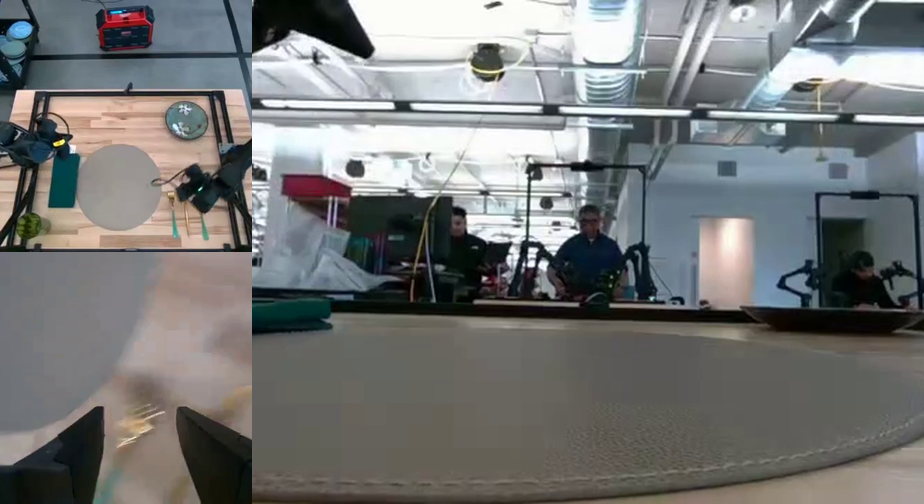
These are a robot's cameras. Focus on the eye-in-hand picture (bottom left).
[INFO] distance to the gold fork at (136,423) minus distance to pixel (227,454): 135 millimetres
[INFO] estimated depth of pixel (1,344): 266 millimetres
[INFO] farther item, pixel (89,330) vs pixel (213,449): pixel (89,330)
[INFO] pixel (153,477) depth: 196 millimetres
